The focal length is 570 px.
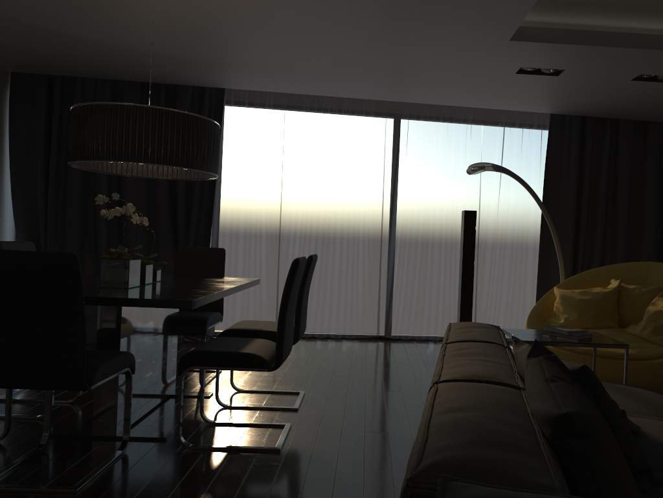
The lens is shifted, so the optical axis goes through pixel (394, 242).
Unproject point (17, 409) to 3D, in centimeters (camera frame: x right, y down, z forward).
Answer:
(-218, 96, 330)

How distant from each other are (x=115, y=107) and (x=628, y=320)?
3888 mm

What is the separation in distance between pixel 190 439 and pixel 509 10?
9.95ft

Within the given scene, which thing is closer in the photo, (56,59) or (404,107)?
(56,59)

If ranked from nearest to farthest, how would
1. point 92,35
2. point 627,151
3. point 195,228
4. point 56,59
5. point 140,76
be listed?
1. point 92,35
2. point 56,59
3. point 140,76
4. point 195,228
5. point 627,151

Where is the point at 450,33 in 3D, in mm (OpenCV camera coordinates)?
(383, -1424, 3869)

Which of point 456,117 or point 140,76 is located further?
point 456,117

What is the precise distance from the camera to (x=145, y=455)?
2.70m

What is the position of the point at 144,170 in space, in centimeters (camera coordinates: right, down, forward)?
(-146, -43, 332)

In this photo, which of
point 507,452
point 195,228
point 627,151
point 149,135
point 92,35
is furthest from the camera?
point 627,151

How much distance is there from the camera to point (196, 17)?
3784mm

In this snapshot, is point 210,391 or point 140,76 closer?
point 210,391

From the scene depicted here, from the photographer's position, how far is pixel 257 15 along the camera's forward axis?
3716 millimetres

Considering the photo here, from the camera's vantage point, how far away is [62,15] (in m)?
3.87

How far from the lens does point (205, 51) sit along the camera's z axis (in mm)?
4483

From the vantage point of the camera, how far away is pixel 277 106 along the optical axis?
6.07m

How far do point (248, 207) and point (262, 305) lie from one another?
105 cm

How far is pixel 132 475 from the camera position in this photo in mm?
2474

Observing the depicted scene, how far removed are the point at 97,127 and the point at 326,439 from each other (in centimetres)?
202

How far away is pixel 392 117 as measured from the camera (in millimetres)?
6256

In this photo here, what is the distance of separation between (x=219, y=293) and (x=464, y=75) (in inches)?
113

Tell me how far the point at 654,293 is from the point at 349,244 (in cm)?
310

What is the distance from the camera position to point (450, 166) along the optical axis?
639cm
